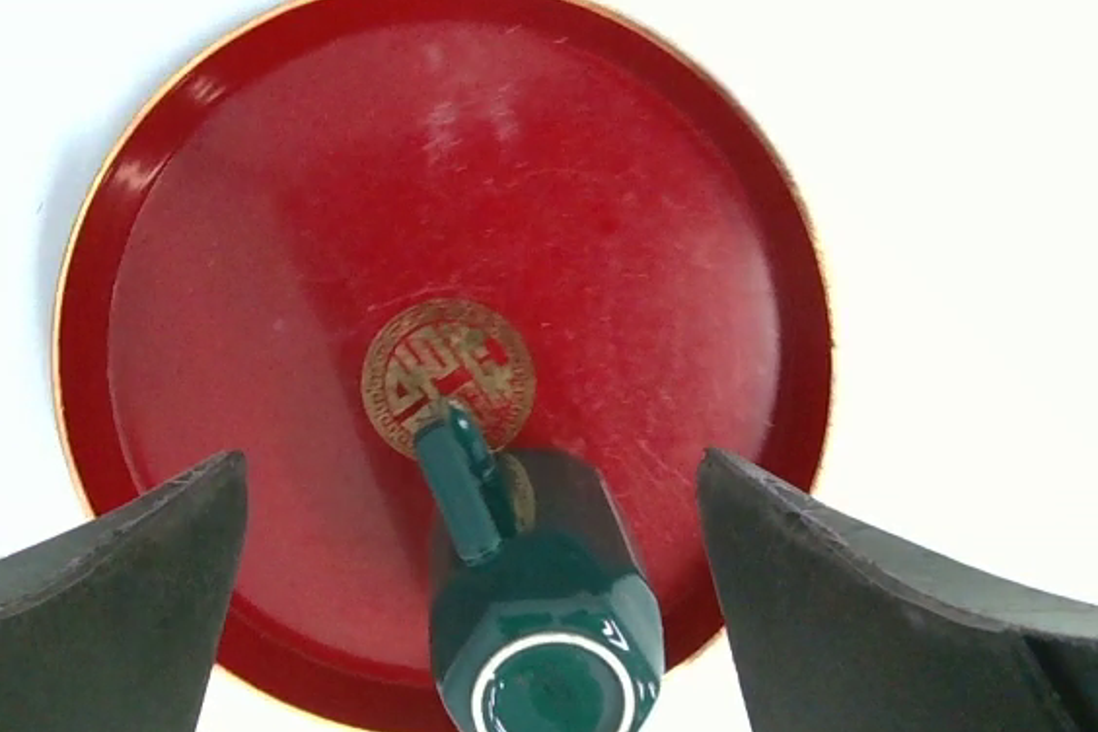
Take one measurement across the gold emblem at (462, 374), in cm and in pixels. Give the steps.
Physical span ≈ 7.0 cm
Edge pixels: (363, 381), (532, 370)
Span in pixels = √((532 − 363)² + (381 − 370)²) = 169 px
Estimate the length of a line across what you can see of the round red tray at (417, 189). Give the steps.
Physical span ≈ 30.0 cm
Edge pixels: (73, 464), (807, 228)
Span in pixels = √((807 − 73)² + (464 − 228)²) = 771 px
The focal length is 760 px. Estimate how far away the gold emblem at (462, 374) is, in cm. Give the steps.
Depth = focal length × physical span / span in pixels = 760 × 7.0 / 169 = 31.5 cm
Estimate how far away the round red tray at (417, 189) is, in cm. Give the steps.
Depth = focal length × physical span / span in pixels = 760 × 30.0 / 771 = 29.6 cm
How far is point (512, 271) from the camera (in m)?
0.30
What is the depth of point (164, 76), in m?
0.29
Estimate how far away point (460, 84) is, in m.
0.29
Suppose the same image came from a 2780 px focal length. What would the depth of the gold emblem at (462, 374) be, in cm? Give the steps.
Depth = focal length × physical span / span in pixels = 2780 × 7.0 / 169 = 115.1 cm
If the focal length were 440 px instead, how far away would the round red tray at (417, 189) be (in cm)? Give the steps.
Depth = focal length × physical span / span in pixels = 440 × 30.0 / 771 = 17.1 cm
